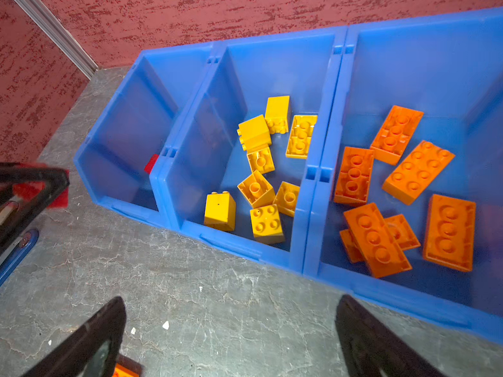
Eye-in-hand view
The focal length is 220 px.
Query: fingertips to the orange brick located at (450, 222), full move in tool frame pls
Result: Right by 8.6 inches; down by 1.4 inches; forward by 4.2 inches
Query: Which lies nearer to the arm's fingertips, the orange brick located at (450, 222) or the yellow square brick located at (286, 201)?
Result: The yellow square brick
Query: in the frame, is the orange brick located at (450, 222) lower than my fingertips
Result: No
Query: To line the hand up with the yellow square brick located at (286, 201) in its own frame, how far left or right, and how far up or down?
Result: Right by 2.9 inches; down by 1.7 inches
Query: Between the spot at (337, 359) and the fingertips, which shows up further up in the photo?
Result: The fingertips
